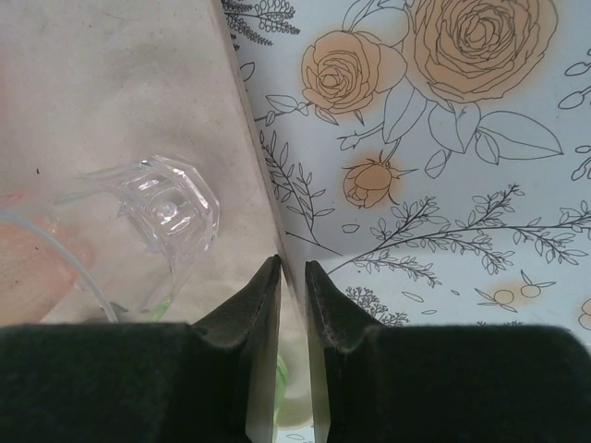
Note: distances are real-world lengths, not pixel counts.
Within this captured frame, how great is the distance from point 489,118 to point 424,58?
0.091ft

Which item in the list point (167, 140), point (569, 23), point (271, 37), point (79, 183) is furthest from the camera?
point (79, 183)

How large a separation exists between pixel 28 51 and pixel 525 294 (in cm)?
22.2

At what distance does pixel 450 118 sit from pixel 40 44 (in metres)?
0.163

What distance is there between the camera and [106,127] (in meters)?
0.156

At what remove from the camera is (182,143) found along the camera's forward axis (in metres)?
0.147

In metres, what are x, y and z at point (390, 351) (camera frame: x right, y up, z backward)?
(0.009, -0.012, -0.034)

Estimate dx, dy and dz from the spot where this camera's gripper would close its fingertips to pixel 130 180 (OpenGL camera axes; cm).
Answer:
(-7.3, 3.7, -1.2)

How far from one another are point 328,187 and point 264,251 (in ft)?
0.136

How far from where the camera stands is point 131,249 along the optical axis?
0.176m

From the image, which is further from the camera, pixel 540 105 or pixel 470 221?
pixel 470 221

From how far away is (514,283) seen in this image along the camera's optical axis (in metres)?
0.133

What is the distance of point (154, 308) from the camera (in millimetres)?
194

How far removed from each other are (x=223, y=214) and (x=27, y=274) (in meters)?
0.099

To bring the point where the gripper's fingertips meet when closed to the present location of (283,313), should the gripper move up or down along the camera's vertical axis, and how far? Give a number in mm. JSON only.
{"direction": "down", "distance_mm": 25}

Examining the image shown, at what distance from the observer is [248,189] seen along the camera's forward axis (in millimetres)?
147

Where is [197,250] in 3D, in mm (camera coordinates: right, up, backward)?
(-46, -14, -167)

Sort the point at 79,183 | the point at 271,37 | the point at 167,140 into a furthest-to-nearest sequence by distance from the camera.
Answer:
1. the point at 79,183
2. the point at 167,140
3. the point at 271,37

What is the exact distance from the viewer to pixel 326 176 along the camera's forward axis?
0.451ft

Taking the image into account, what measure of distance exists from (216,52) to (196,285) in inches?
4.29

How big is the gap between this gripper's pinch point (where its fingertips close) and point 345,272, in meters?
0.023

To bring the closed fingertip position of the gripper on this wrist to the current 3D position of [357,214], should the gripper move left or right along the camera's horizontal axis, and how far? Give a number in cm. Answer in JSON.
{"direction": "right", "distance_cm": 2.5}

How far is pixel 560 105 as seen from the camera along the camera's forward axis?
0.344 feet

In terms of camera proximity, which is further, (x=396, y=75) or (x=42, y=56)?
(x=42, y=56)

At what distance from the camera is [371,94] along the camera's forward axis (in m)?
0.120

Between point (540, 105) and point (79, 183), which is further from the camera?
point (79, 183)

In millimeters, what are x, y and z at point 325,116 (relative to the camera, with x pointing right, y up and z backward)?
(10, 36, -128)
